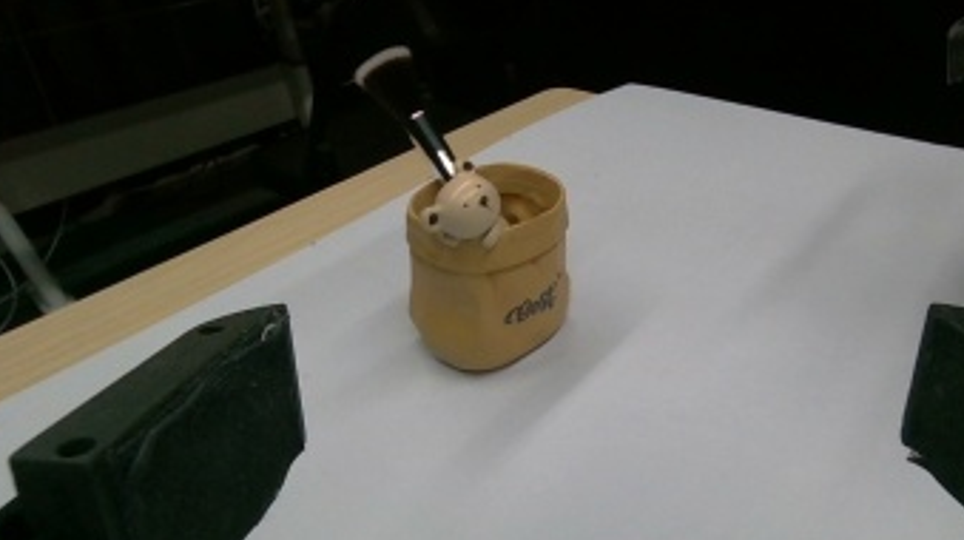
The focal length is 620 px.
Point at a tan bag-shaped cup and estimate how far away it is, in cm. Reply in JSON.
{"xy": [487, 291], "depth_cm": 28.1}
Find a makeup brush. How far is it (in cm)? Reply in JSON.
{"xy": [385, 75], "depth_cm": 28.5}
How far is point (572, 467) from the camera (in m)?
0.26
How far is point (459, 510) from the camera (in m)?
0.25
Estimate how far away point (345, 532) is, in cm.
24.3
